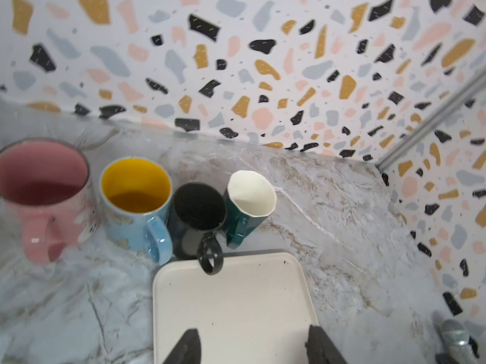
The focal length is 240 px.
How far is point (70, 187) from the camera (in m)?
0.323
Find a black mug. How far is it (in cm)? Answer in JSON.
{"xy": [198, 214], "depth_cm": 40.5}
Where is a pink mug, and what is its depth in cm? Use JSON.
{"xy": [39, 171], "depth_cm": 29.3}
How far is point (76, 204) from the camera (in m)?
0.275
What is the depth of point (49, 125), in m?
0.419
